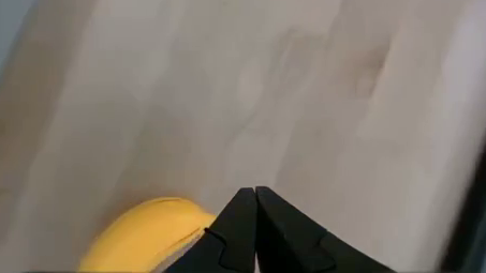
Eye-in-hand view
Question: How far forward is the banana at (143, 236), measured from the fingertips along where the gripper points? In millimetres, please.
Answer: around 63 mm

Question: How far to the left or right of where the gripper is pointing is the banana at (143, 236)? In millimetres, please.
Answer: left: 53 mm

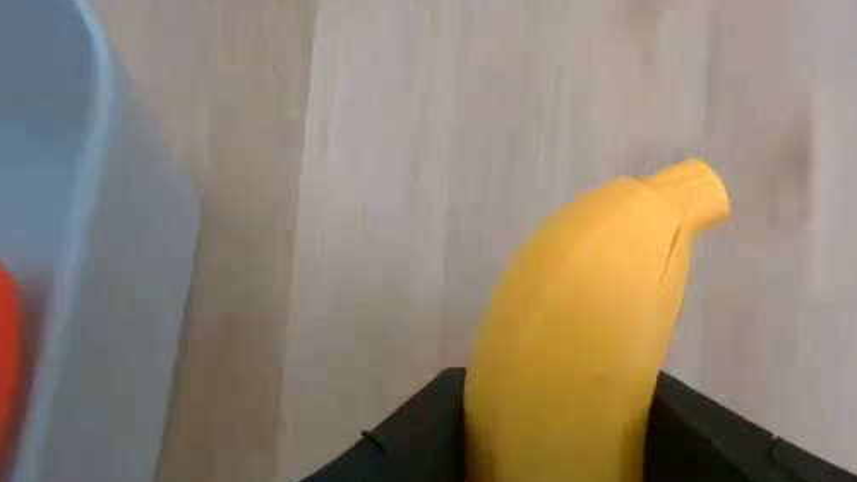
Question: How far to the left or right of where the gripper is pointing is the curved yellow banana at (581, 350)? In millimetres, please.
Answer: right: 3 mm

